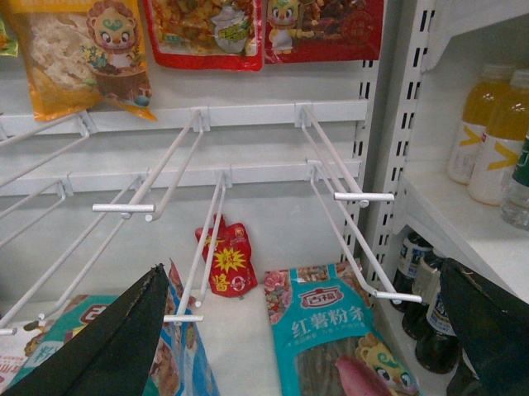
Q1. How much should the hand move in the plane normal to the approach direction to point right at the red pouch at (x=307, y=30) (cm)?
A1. right by 3.9 and up by 4.7

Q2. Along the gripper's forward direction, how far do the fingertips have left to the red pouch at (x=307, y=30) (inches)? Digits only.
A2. 15.8

